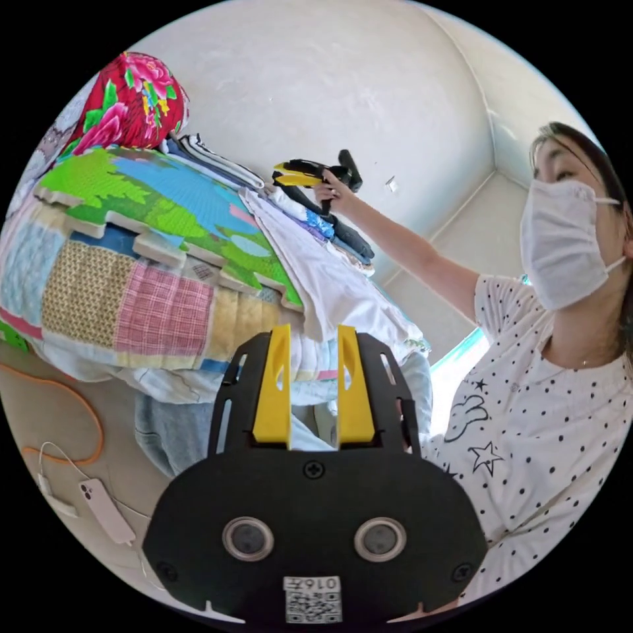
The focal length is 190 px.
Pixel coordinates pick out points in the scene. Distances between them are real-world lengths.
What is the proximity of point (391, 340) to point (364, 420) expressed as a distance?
1.541 feet

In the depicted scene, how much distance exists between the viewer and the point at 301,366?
0.248 m

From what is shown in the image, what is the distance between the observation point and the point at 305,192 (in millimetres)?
1023

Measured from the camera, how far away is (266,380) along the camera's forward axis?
0.081 metres

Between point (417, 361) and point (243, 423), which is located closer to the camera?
point (243, 423)

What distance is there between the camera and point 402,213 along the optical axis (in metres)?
1.483

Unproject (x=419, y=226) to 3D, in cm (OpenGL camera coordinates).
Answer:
(111.7, 106.1, -170.9)

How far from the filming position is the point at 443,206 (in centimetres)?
157.8

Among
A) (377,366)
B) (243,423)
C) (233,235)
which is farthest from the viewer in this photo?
(233,235)

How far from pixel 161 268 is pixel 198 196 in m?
0.211

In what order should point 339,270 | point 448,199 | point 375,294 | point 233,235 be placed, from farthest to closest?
point 448,199, point 375,294, point 339,270, point 233,235

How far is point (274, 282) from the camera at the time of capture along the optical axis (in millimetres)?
230

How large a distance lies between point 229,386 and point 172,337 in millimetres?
99

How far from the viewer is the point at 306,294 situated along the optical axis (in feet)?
0.901

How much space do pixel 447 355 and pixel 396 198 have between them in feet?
5.425

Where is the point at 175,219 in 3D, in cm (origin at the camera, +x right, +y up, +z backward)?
(-15.4, 11.3, -14.8)

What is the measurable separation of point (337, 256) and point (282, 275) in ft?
2.439

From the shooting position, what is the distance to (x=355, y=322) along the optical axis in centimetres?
35.8

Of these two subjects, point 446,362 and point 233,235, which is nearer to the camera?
point 233,235

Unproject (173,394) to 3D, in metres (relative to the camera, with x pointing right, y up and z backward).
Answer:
(-0.162, -0.080, -0.163)

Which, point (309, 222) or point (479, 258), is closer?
point (309, 222)

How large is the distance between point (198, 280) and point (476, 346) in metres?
2.502

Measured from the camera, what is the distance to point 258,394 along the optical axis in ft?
0.243
